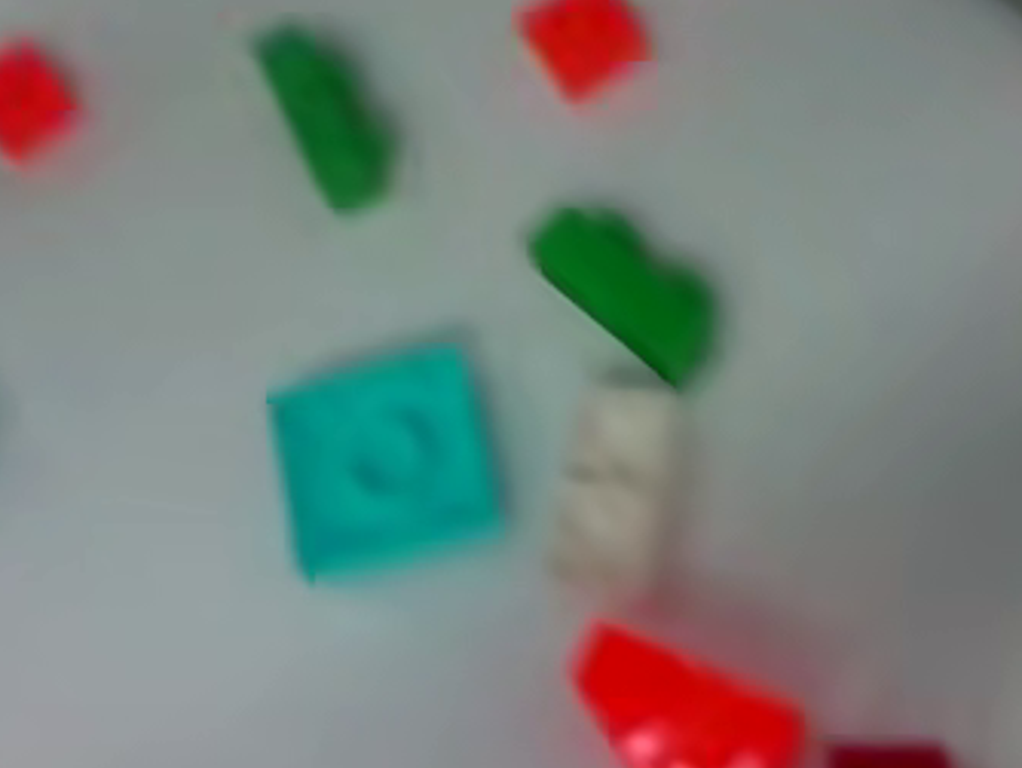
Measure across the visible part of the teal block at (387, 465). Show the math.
True size ≈ 3.4 cm
Endpoints: (366, 358), (408, 565)
Size in the image = √((408 − 366)² + (565 − 358)²) = 211 px
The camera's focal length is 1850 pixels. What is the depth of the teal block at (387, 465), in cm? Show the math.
Depth = focal length × true size / size in the image = 1850 × 3.4 / 211 = 29.8 cm
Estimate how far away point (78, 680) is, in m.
0.300
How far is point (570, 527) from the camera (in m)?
0.277
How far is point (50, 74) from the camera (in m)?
0.337
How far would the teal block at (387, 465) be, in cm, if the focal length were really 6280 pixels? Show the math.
Depth = focal length × true size / size in the image = 6280 × 3.4 / 211 = 101.2 cm
